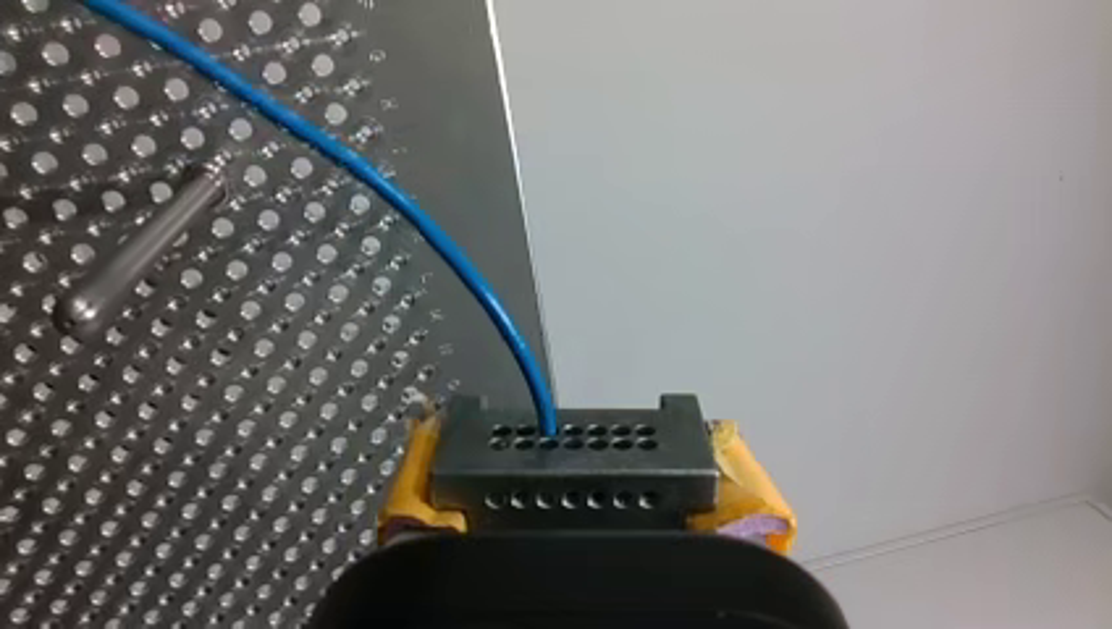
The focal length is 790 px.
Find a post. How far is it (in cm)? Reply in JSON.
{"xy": [142, 255], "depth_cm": 24.2}
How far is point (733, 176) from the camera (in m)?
1.008
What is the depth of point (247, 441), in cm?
39.3
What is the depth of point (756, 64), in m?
0.950
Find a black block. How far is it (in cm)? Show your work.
Position in the image: (575, 459)
Edges: (434, 461), (714, 461)
Apparent span = 714 - 434 = 280 px
True span: about 4.1 cm
Distance from the camera = focal length * true span / apparent span = 790 * 4.1 / 280 = 11.6 cm
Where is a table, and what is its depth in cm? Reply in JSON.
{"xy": [263, 433], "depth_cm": 39.3}
